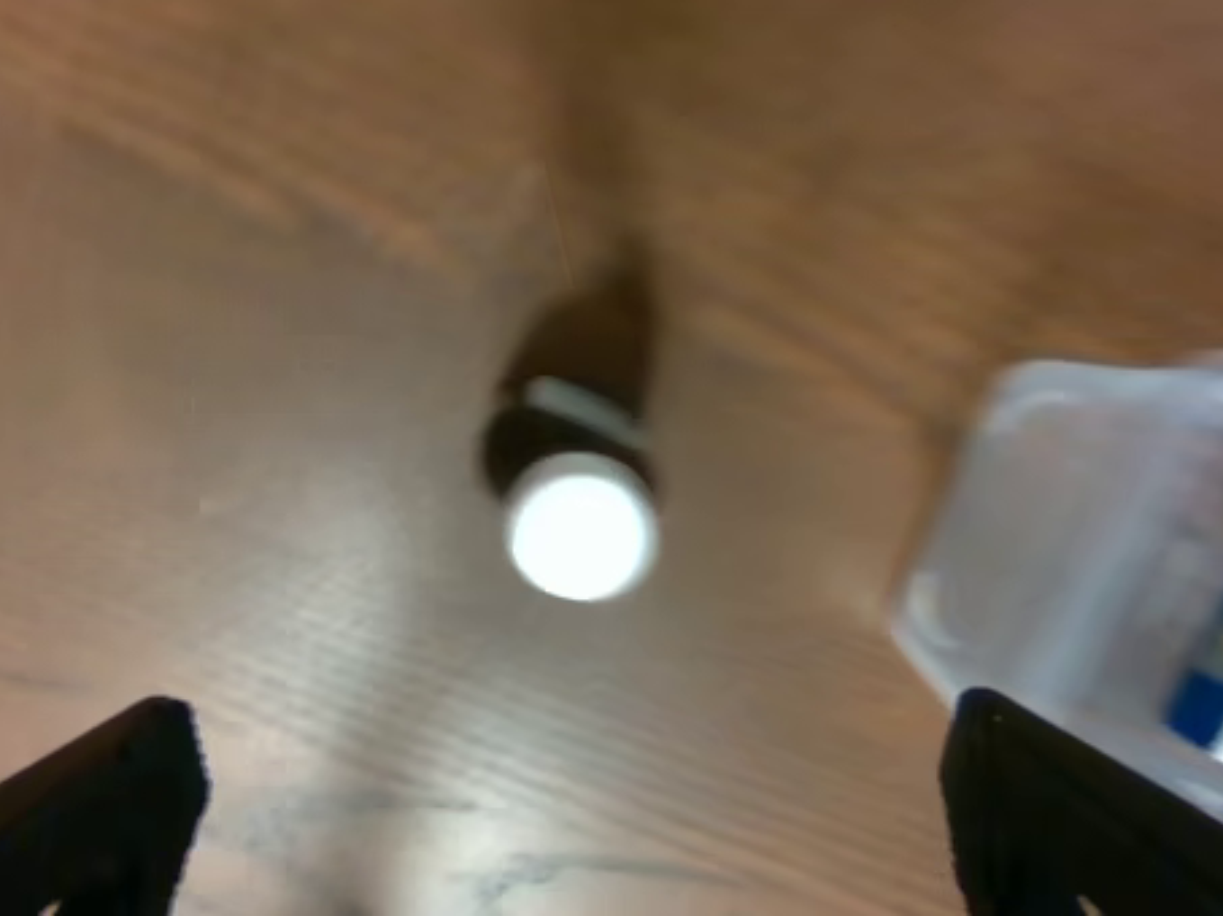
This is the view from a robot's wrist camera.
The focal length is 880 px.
**Does the white cap @ (579, 528) have a width larger than 20 millimeters? Reply YES or NO.**
YES

